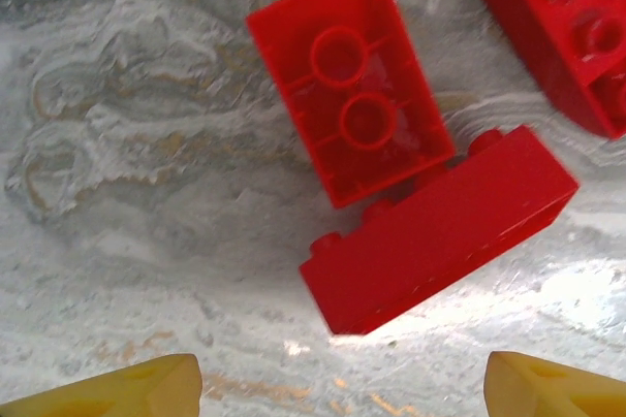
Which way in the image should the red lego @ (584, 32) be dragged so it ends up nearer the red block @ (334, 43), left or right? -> Left.
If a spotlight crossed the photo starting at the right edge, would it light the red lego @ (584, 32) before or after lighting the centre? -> Before.
